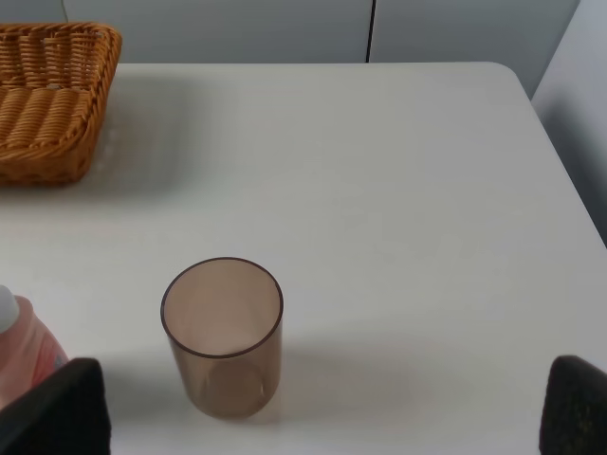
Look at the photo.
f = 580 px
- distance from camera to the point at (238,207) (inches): 20
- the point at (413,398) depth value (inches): 16
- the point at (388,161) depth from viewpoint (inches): 22
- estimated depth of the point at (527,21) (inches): 30
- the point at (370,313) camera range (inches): 17
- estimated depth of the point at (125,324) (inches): 17
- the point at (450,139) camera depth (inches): 24
